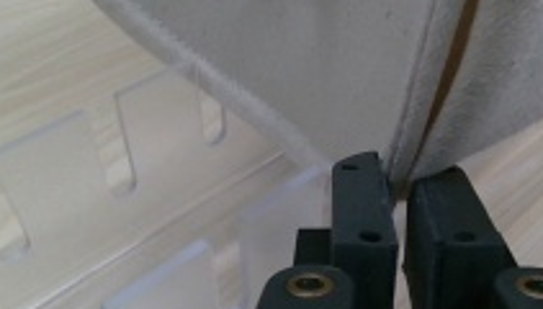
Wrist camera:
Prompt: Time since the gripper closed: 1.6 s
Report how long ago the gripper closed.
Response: The gripper closed 1.6 s ago.

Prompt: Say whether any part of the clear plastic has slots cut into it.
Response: Yes, the clear plastic has slots cut into it.

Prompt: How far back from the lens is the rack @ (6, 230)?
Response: 7.7 in

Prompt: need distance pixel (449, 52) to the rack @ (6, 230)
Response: 6.4 in

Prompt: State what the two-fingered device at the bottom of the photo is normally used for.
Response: It is a gripper, used for grasping and holding objects.

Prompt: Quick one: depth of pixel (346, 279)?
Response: 3.0 in

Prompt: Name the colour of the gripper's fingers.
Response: Black

